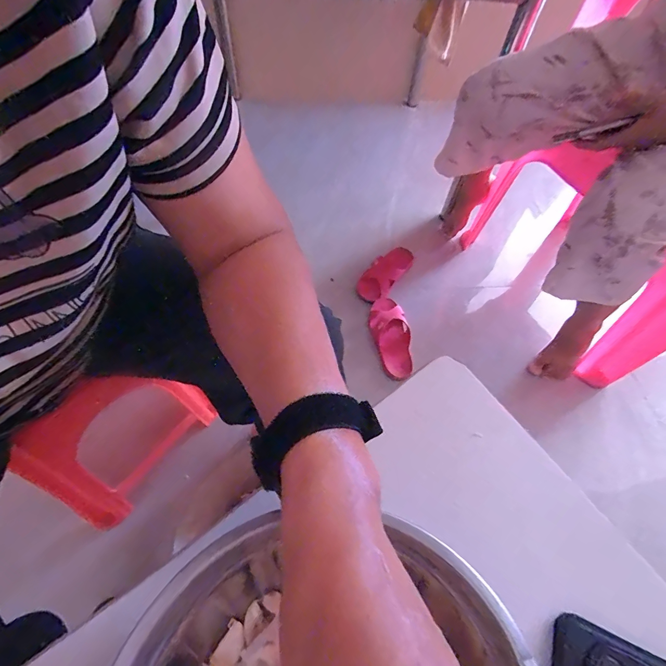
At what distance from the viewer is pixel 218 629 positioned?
23.5 centimetres

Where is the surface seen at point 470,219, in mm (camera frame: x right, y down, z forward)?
(400, -330, 1070)

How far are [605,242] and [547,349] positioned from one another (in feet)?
1.466

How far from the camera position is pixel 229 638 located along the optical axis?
230 mm

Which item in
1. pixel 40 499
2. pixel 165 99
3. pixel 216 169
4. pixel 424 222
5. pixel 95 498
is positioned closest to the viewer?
pixel 165 99

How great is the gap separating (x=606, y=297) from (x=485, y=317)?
53.8cm

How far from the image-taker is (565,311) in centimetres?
131.5

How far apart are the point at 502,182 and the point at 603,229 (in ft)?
1.551

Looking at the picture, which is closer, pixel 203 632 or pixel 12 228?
pixel 12 228

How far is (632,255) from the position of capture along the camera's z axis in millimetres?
504

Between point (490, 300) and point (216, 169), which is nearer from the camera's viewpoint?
point (216, 169)

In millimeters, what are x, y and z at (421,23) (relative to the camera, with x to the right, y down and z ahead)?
(272, -957, 1133)

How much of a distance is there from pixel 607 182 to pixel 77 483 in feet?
2.924

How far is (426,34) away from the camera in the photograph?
1.137m

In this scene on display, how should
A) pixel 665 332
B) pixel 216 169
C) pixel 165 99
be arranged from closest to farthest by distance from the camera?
pixel 165 99 < pixel 216 169 < pixel 665 332

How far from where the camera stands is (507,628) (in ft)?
0.666

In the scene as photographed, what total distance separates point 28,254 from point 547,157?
0.862m

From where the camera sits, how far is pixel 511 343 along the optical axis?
3.559ft

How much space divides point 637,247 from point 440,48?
958 mm

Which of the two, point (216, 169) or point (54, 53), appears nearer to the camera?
point (54, 53)

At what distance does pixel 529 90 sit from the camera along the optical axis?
0.634 m

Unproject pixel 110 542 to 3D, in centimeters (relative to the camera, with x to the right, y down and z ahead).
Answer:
(-43.3, 40.6, 71.2)

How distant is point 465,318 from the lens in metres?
1.139
